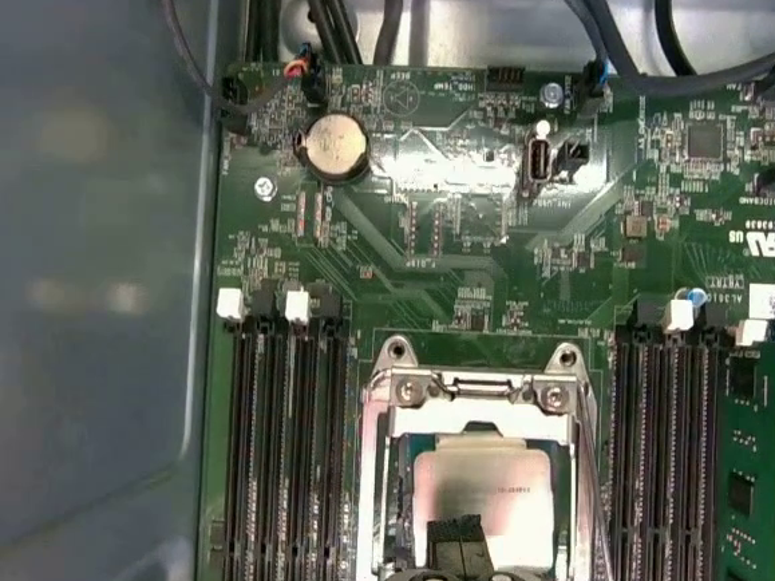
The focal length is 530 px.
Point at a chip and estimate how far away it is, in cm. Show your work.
Pixel: (703, 134)
Edge pixels: (705, 123), (705, 158)
Apparent size = 158 - 123 = 35 px
Real size ≈ 1.2 cm
Depth = focal length · real size / apparent size = 530 · 1.2 / 35 = 18.2 cm
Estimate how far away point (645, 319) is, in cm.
15.6
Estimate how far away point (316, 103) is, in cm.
17.8
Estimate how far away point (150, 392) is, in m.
0.146
